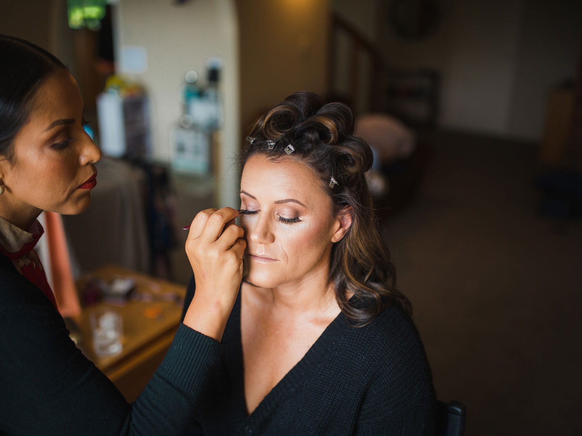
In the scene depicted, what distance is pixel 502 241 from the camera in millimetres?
4349

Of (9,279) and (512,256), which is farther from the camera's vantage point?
(512,256)

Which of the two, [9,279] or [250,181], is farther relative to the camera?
[250,181]

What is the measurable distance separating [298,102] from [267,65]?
3745mm

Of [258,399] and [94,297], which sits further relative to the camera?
[94,297]

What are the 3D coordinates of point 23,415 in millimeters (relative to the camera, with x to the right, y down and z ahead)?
(-367, 271, 705)

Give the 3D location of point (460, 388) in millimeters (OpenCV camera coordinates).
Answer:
(830, 838, 2517)

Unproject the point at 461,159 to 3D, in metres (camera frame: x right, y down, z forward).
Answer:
(2.40, -0.82, 7.21)

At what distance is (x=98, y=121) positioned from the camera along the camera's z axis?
8480mm

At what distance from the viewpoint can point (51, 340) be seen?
70 cm

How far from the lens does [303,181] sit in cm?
104

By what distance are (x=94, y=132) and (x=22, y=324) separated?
24.5 feet

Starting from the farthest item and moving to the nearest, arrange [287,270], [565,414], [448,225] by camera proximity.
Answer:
[448,225]
[565,414]
[287,270]

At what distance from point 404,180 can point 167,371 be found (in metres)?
4.52

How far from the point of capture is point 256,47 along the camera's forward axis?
14.5ft

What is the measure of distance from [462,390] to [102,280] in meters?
1.76

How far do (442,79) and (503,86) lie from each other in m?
1.15

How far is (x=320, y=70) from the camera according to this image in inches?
216

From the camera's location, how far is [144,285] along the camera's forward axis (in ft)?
6.91

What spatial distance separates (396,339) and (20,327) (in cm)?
71

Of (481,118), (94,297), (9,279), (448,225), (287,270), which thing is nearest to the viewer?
(9,279)

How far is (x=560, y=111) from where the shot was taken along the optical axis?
6.77 metres

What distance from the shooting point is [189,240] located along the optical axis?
855 mm
